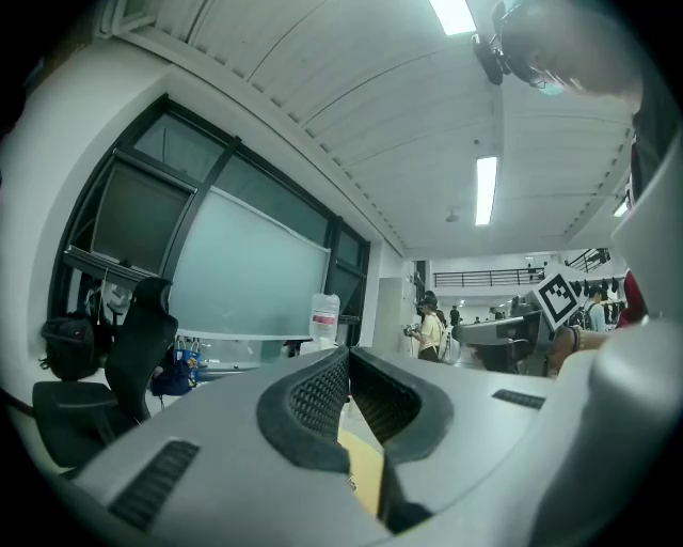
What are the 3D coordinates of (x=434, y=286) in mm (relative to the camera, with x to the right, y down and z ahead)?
(4698, 812, 7667)

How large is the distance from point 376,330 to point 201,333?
7.491 feet

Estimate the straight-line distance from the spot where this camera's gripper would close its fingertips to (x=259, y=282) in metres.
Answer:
1.621

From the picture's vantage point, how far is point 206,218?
1089mm

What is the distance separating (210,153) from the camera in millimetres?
1072

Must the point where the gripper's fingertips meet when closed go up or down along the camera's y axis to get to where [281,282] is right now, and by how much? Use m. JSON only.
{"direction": "down", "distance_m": 0.072}

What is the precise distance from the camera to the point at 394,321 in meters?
2.355

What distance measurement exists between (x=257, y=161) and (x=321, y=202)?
96.7 cm

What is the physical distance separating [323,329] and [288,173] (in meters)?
1.729

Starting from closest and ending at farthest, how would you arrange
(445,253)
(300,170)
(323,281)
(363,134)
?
(363,134)
(300,170)
(323,281)
(445,253)

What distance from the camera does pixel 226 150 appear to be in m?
1.098

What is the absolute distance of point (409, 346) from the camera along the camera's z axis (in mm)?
2670

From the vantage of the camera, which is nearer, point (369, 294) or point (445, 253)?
point (369, 294)

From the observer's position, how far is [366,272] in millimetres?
2933

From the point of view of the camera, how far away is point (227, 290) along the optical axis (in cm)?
124.5

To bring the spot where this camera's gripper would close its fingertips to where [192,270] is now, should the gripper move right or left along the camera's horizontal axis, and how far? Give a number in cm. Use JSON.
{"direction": "left", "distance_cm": 120.9}

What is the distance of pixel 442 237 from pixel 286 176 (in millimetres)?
3046

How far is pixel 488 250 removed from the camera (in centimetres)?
270.7

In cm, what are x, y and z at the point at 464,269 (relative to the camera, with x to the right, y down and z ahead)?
(602.5, -6.7, 695.6)

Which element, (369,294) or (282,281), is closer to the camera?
(282,281)

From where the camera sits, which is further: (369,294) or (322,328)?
(369,294)

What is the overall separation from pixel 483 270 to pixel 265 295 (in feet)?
29.665

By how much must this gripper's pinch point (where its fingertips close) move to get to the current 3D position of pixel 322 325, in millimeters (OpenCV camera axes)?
(-190, 424, 1265)

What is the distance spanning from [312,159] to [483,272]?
879.9 cm

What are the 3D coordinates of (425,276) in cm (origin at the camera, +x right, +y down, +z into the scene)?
(412.2, 25.6, 765.5)

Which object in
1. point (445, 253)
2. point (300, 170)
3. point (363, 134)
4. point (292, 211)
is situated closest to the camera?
point (363, 134)

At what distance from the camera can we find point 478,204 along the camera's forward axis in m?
1.475
